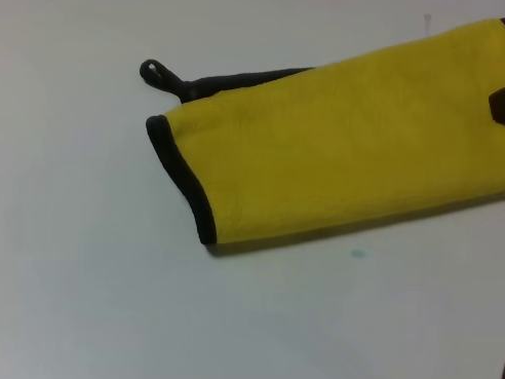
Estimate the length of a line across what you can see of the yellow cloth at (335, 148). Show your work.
Actual span ≈ 19.1 cm
Edges: (202, 185), (488, 107)
Span in the image = √((488 − 202)² + (185 − 107)²) = 296 px
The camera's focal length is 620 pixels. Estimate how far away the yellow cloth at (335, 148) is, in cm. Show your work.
Depth = focal length × actual span / span in the image = 620 × 19.1 / 296 = 40.0 cm
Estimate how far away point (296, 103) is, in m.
0.41
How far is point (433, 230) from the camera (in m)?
0.40
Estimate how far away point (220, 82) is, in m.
0.43
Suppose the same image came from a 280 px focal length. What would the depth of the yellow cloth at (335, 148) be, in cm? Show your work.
Depth = focal length × actual span / span in the image = 280 × 19.1 / 296 = 18.1 cm
